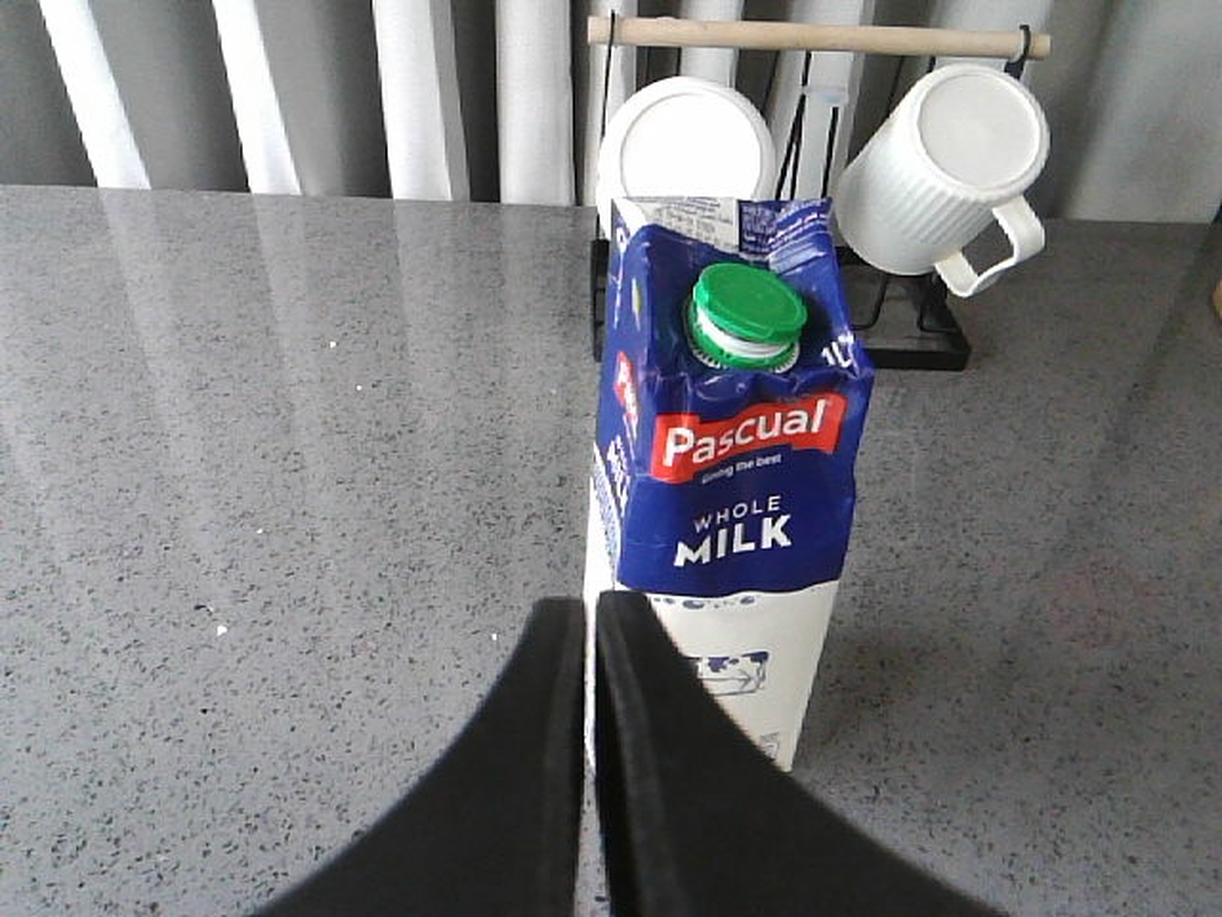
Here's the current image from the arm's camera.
For the green cap, the width is 1.1 inches.
